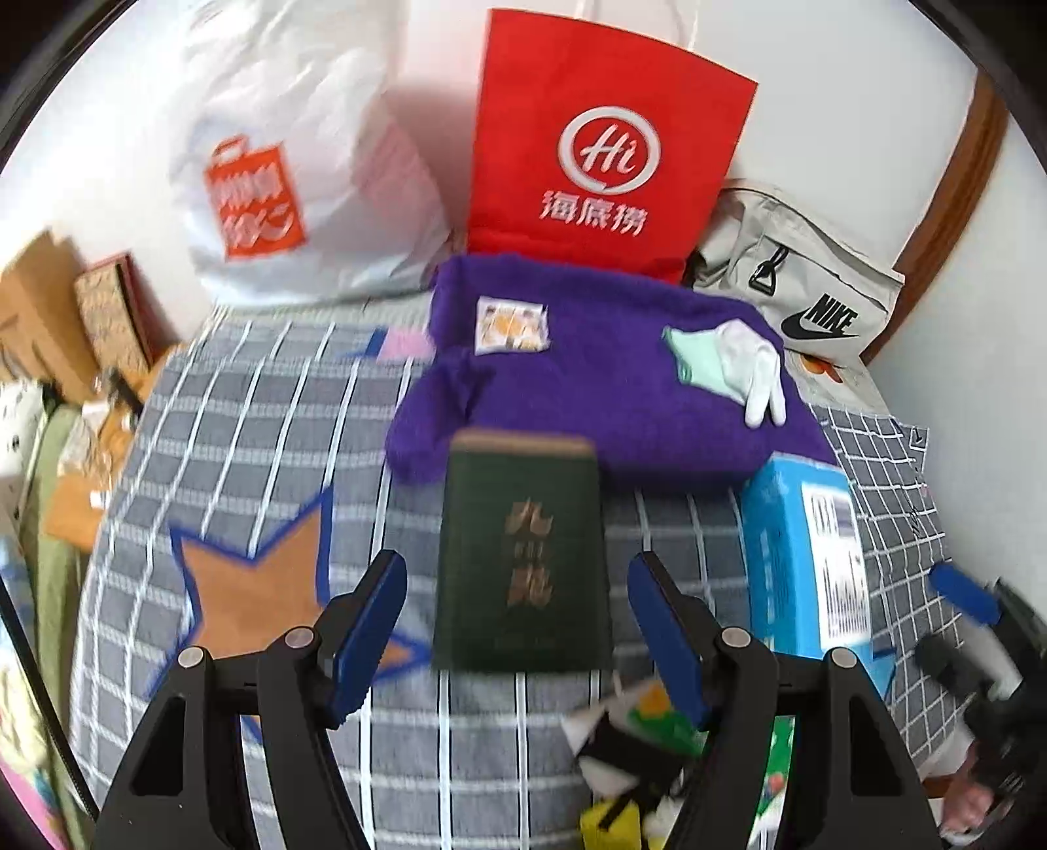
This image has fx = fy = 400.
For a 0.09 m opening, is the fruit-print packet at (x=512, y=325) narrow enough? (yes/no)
yes

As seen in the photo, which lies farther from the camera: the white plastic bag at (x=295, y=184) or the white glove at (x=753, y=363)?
the white glove

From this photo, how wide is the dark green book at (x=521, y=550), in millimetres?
roughly 76 mm

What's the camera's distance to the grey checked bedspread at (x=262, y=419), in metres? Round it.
roughly 0.25 m

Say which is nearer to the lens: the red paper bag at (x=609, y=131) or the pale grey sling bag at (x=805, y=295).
the red paper bag

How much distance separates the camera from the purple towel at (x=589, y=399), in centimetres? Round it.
roughly 30 cm

